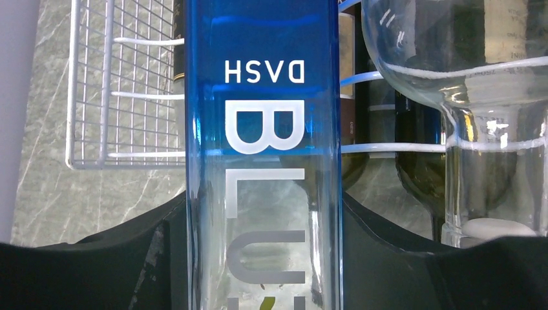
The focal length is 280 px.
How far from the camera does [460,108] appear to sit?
97 mm

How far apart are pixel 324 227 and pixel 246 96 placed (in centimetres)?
5.5

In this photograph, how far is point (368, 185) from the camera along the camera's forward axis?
0.25 metres

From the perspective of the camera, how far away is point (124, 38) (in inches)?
7.79

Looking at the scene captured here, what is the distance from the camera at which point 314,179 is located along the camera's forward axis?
0.10m

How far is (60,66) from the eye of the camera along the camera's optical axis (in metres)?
0.42

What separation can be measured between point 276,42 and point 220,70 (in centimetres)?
2.3

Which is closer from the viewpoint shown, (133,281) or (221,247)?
(133,281)

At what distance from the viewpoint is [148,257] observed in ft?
0.26

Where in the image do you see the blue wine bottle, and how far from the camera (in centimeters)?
[263,129], 10.0 centimeters

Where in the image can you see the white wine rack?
[90, 97]

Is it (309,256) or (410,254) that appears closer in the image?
(410,254)

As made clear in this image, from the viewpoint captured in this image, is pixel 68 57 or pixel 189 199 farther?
pixel 68 57

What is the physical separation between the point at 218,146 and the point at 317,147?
0.04m

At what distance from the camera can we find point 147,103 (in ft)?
1.16

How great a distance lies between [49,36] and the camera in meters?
0.43

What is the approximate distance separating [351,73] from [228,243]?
141 mm

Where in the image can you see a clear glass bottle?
[478, 97]

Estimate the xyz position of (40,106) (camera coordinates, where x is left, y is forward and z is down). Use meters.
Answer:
(0.373, 0.433, -0.073)

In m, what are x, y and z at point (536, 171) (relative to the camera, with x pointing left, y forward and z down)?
(-0.081, 0.088, 0.006)
